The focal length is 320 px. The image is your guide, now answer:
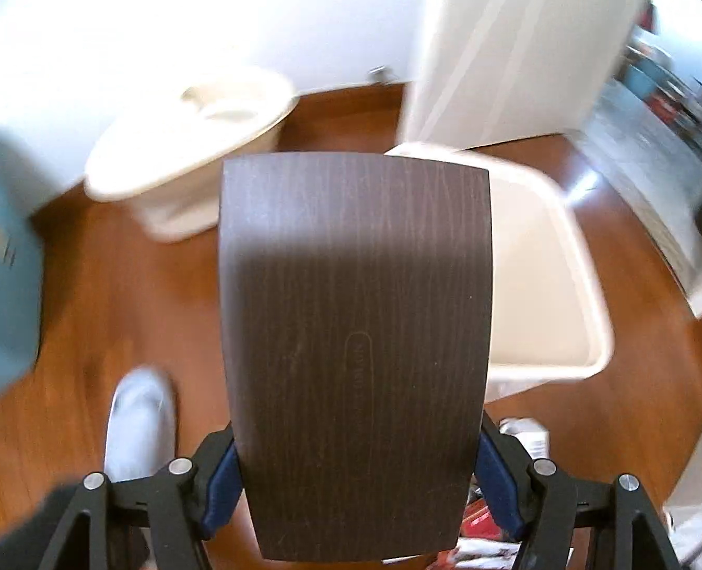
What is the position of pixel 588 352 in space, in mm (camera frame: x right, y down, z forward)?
(194, 49, 206)

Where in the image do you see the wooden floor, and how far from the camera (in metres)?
(113, 299), 0.469 metres

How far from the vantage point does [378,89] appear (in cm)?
73.3

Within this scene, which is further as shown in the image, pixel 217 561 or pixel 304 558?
pixel 217 561

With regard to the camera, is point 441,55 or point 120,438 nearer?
point 120,438

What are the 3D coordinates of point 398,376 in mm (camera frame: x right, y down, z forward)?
(13, 24, 83)

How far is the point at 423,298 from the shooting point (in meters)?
0.083

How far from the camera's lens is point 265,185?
0.080m

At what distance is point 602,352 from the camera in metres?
0.195

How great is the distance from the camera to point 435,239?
3.29 inches

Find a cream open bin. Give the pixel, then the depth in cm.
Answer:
(551,278), 27.5 cm

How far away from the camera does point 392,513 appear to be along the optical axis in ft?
0.270

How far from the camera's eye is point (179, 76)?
0.497m

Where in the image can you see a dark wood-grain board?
[355, 352]

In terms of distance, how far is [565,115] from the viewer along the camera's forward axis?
806 mm

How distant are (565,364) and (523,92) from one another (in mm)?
725

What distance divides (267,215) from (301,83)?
746mm

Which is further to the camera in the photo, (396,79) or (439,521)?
(396,79)

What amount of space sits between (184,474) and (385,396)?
5.7 cm

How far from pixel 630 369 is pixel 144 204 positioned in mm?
929
